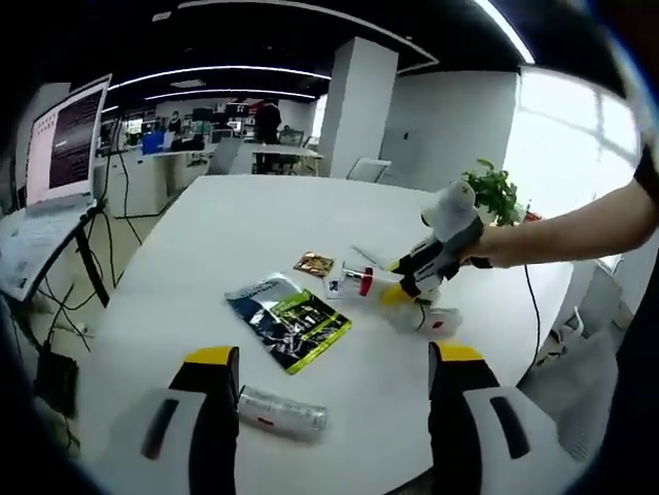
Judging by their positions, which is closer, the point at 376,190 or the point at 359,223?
the point at 359,223

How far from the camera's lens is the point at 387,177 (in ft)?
12.104

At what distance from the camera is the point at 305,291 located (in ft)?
1.120

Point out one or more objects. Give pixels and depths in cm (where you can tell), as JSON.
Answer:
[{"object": "round white table", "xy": [247, 227], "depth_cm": 50.6}, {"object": "laptop", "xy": [57, 175]}, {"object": "gold sachet", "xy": [314, 264], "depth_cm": 41.6}, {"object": "clear capped bottle", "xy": [282, 413]}]

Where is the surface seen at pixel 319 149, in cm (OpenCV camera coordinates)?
(-22.6, -147.5, 305.6)

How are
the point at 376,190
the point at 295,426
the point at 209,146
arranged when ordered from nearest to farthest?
the point at 295,426
the point at 376,190
the point at 209,146

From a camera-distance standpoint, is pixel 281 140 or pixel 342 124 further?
pixel 281 140

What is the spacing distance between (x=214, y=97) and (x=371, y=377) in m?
6.714

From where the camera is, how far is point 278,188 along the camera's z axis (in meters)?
0.848

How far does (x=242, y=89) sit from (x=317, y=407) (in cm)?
662.2

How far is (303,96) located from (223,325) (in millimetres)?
6718

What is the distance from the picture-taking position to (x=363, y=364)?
24.2 cm

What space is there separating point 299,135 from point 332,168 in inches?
51.87

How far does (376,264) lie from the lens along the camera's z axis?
456 mm

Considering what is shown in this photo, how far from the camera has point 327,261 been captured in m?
0.435

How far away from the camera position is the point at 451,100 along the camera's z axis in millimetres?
2260

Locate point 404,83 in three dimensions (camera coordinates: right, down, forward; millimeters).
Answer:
(1259, -2963, 2972)

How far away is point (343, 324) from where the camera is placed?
11.59 inches
